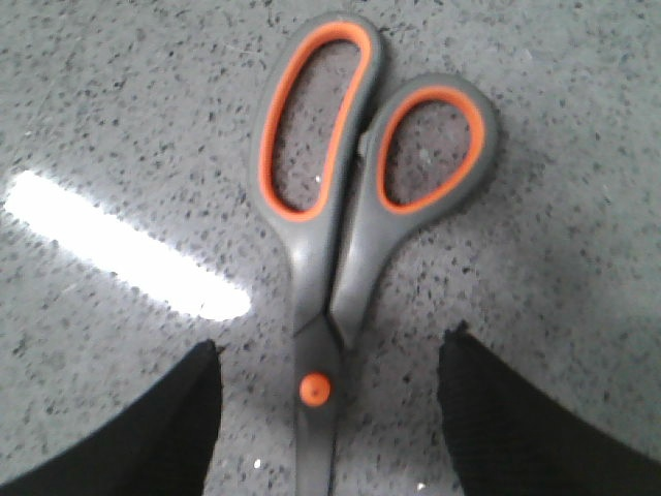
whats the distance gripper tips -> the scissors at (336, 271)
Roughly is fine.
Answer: 2 in
